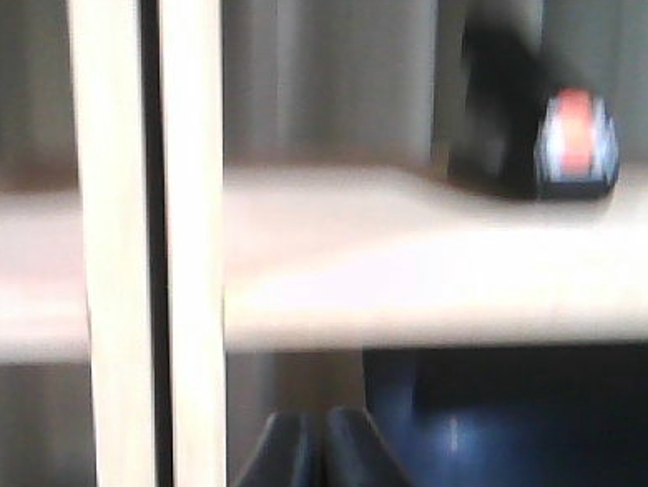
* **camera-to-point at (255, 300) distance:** 0.278 metres
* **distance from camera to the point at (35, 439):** 0.660 metres
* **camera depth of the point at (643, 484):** 0.587 metres
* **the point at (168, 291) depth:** 0.259 metres
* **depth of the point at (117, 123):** 0.235 metres
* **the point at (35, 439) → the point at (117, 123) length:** 0.497 metres
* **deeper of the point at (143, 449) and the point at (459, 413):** The point at (459, 413)
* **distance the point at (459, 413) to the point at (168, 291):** 0.353 metres
